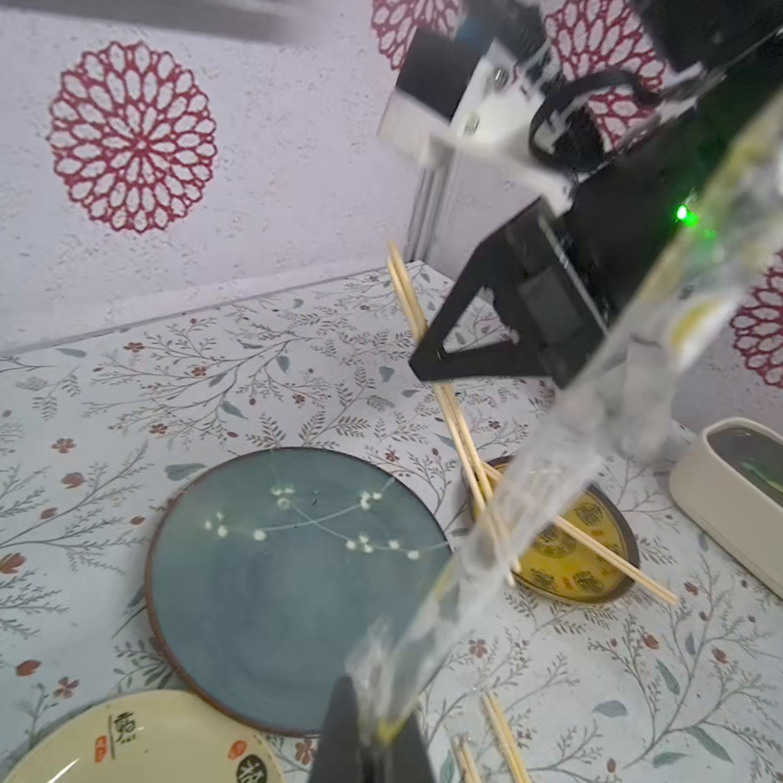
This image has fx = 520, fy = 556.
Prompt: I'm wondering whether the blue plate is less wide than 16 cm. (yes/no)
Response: No.

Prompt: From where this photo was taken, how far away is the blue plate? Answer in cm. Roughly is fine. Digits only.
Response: 38

